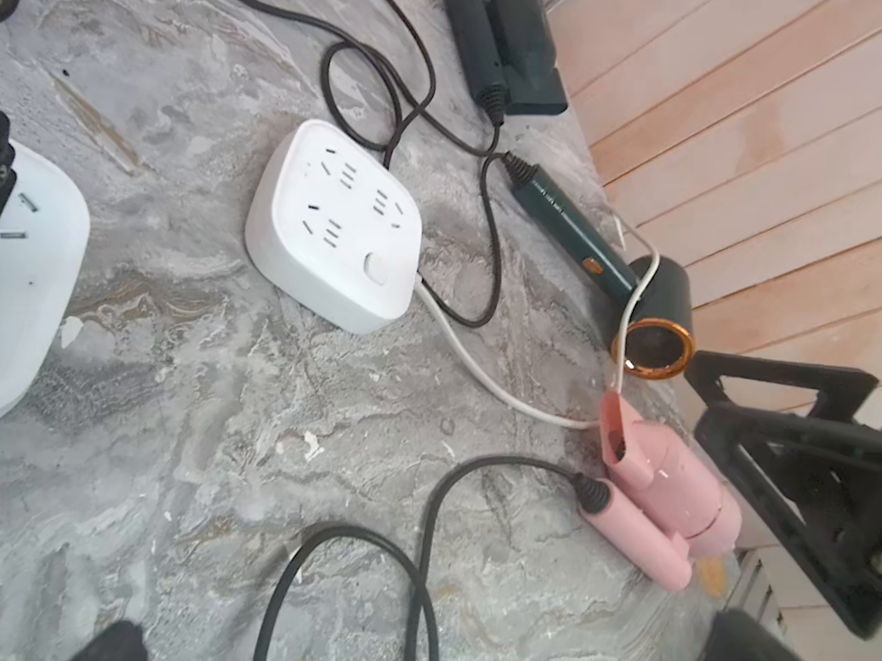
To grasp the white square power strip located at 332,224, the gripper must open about 0.098 m.
